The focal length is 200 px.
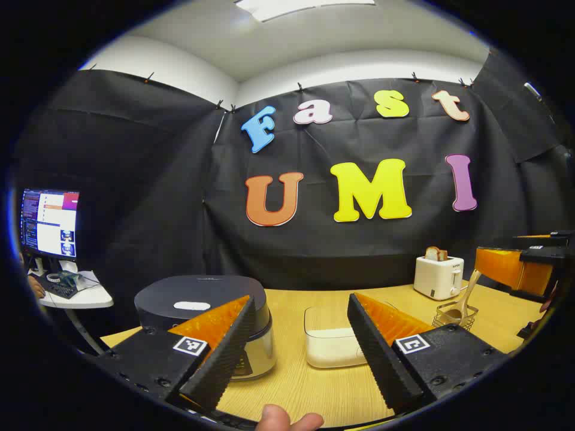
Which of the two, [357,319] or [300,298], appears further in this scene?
[300,298]

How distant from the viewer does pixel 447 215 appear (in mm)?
547

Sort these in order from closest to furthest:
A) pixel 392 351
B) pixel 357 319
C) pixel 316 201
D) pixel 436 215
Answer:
pixel 392 351 → pixel 357 319 → pixel 436 215 → pixel 316 201

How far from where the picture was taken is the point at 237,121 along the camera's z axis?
3.504ft

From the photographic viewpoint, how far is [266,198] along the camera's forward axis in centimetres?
89.5

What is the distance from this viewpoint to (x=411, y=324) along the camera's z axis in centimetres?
7.7

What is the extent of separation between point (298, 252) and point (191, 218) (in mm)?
609

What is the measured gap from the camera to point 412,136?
2.026ft

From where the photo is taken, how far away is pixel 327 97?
2.713 ft

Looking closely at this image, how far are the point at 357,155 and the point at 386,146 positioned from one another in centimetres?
13.6

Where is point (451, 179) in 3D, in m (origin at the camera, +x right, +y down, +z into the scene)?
(0.642, -0.166, 0.534)

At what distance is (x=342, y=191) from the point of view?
743 mm

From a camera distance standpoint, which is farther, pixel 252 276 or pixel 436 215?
pixel 252 276

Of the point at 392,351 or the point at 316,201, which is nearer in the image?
the point at 392,351

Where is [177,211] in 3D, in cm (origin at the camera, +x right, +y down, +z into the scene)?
(-57.8, -2.4, 88.0)

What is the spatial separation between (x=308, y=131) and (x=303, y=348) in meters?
0.964

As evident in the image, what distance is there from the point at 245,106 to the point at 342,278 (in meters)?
1.295

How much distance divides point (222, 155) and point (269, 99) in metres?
0.503

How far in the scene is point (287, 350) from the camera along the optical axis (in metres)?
0.320

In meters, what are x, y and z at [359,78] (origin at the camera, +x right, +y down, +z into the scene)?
(0.471, -1.114, 0.938)

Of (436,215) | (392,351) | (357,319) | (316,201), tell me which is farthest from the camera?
(316,201)

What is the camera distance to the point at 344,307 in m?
0.541

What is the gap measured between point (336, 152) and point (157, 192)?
89.1cm
